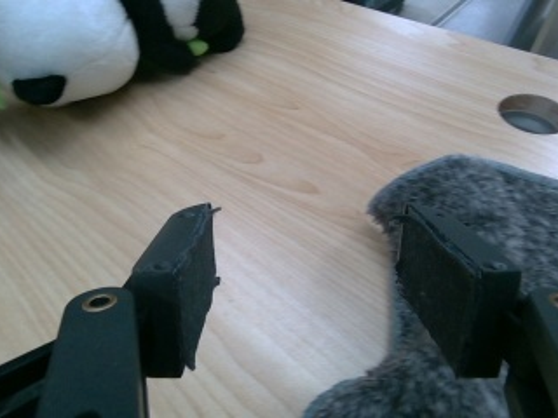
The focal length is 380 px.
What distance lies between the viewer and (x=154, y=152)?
29.0cm

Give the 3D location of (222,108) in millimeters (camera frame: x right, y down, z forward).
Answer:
(-48, -84, 318)

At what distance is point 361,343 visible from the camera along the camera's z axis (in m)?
0.188

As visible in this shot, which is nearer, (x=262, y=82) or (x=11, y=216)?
(x=11, y=216)

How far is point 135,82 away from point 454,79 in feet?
0.940

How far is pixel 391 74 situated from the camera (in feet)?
1.088

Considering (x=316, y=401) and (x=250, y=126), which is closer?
(x=316, y=401)

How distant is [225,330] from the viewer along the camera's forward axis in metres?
0.197

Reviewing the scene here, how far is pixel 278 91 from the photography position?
328 millimetres

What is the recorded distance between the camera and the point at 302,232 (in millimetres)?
232

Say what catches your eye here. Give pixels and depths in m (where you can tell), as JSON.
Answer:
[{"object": "panda", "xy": [72, 40], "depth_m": 0.260}, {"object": "cloth", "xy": [518, 204]}]

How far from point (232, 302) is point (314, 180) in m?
0.101

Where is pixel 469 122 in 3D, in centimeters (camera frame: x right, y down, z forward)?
(14.4, -6.5, 28.5)

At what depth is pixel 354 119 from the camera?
0.297 metres

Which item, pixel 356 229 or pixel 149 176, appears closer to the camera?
pixel 356 229

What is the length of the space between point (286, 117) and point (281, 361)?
0.623ft

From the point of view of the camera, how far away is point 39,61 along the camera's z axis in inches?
10.14

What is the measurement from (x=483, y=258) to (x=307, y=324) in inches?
5.52
